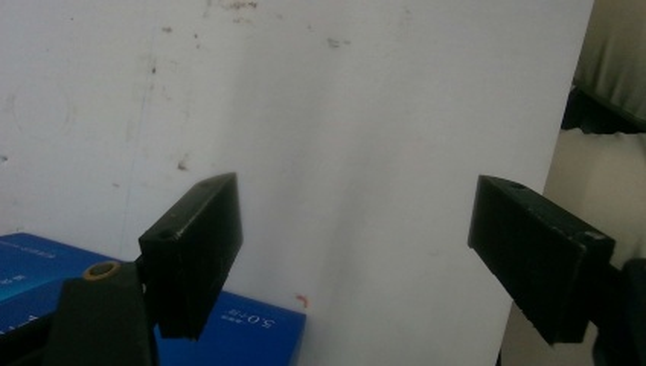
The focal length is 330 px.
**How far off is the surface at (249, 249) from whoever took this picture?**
Around 9.7 inches

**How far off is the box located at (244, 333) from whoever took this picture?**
Around 7.9 inches

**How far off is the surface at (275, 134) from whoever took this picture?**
Around 9.4 inches

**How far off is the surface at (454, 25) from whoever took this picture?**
Around 8.8 inches

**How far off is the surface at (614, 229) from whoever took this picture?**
Around 12.4 inches

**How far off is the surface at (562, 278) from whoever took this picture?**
Around 2.7 inches

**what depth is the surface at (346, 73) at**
Around 9.1 inches

